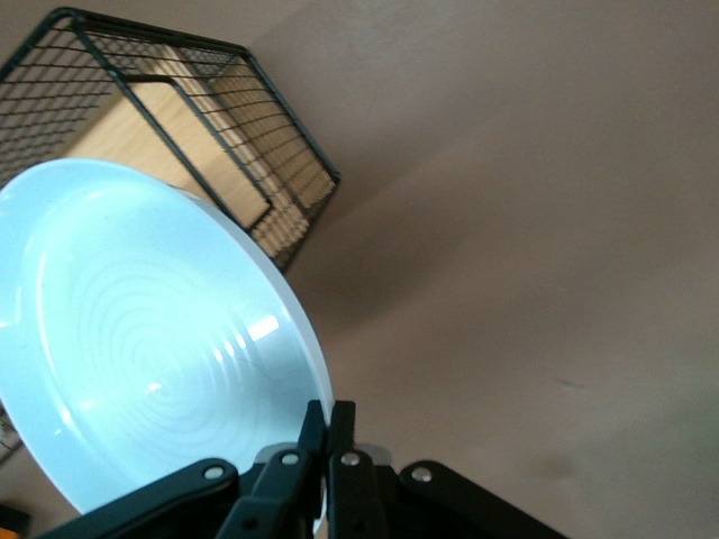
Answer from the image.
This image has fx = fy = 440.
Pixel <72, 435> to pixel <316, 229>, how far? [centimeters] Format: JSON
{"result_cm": 32.2}
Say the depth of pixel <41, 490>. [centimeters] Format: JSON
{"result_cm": 71.6}
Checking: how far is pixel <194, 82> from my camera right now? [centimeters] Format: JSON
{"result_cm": 28.0}
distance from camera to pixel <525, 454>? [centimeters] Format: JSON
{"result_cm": 59.4}
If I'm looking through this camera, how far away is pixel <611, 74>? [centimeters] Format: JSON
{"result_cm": 39.9}
